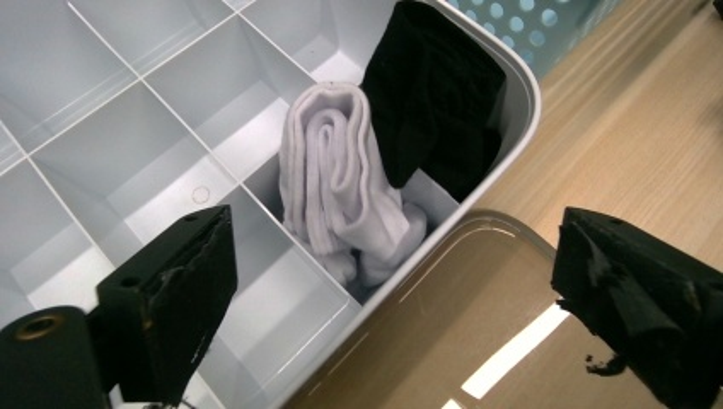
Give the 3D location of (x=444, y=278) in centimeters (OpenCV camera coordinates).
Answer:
(4.6, 4.1, 20.6)

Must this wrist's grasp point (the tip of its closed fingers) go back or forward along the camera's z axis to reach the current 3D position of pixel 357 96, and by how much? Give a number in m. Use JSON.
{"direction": "forward", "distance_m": 0.032}

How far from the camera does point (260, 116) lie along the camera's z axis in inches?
9.38

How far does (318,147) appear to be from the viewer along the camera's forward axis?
15.7 centimetres

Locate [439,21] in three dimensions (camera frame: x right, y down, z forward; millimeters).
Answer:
(36, -85, 172)

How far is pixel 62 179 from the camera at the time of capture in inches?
7.09

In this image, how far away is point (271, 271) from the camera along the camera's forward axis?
20.5 cm

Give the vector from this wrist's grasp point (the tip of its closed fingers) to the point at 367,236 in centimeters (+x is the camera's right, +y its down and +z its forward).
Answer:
(-0.7, 0.4, 2.5)

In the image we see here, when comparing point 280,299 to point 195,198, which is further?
point 195,198

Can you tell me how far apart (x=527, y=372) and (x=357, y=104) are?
16.0cm

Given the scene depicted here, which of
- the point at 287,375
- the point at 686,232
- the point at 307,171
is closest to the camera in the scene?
the point at 307,171

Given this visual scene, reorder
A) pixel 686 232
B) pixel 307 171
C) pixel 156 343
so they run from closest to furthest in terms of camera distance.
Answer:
1. pixel 156 343
2. pixel 307 171
3. pixel 686 232

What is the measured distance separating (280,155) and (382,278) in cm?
7.2

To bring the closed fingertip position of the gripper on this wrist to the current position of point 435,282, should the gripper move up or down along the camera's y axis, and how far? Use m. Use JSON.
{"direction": "down", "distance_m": 0.036}

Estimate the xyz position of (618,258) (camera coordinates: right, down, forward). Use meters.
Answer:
(0.053, 0.011, 0.075)

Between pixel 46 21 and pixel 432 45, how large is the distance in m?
0.208

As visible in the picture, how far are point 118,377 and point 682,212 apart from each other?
283mm

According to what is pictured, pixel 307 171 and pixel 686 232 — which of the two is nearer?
pixel 307 171

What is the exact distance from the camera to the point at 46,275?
0.203 meters

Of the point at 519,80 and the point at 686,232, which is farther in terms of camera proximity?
the point at 686,232

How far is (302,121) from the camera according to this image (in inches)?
5.94

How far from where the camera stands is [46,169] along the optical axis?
0.568 feet

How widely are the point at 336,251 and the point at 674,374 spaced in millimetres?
114

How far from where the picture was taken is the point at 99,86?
0.786 feet

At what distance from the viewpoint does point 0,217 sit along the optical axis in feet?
0.585

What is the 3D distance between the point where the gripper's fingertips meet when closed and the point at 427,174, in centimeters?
5.9

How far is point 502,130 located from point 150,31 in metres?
0.228
